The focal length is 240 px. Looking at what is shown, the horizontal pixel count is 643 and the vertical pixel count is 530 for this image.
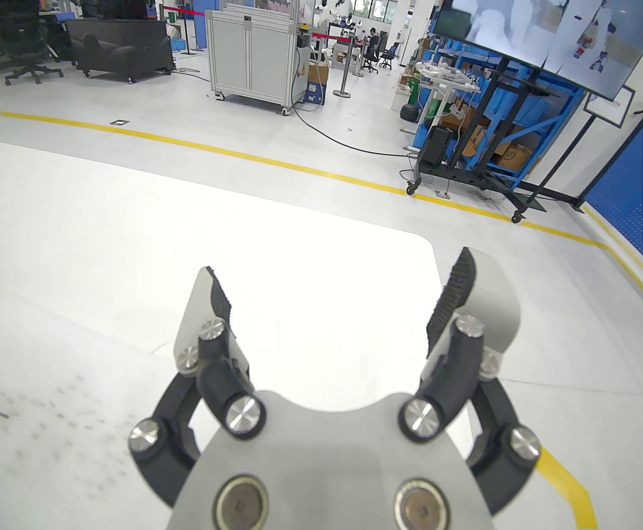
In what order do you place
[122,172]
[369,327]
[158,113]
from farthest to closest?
1. [158,113]
2. [122,172]
3. [369,327]

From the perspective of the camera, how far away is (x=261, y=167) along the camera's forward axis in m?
1.92

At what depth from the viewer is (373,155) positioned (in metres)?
2.50

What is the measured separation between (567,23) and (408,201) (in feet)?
4.94

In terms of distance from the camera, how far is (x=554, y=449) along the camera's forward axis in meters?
0.81

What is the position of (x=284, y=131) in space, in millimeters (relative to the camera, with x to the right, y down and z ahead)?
(-449, -1281, 2545)

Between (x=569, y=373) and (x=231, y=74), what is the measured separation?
3.83 m

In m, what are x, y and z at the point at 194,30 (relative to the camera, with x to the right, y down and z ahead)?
(-3.013, -4.987, 5.024)

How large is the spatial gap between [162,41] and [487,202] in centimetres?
459.1

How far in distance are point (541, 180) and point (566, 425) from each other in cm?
245.1

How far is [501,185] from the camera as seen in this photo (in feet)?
6.95

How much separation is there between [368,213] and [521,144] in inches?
75.33

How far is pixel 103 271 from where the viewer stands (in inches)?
11.24

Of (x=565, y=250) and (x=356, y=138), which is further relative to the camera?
(x=356, y=138)

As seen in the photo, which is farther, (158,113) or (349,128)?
(349,128)

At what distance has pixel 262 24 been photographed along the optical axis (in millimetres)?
2361

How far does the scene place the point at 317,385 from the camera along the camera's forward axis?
0.24 meters

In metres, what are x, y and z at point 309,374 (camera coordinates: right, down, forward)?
(-0.018, 0.129, 0.250)

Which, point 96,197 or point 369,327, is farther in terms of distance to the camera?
point 96,197

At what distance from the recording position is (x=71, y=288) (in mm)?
261

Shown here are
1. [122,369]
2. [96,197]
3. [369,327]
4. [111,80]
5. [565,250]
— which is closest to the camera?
[122,369]

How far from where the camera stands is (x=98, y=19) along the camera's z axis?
248.3cm

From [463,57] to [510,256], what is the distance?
346.4cm
